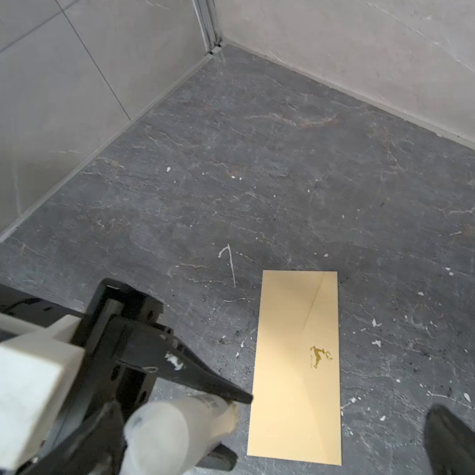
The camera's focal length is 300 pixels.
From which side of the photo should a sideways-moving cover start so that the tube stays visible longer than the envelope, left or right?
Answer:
right
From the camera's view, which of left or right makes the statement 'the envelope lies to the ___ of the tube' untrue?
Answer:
left
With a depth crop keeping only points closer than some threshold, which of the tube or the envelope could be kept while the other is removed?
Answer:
the tube
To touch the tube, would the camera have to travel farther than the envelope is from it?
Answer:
no
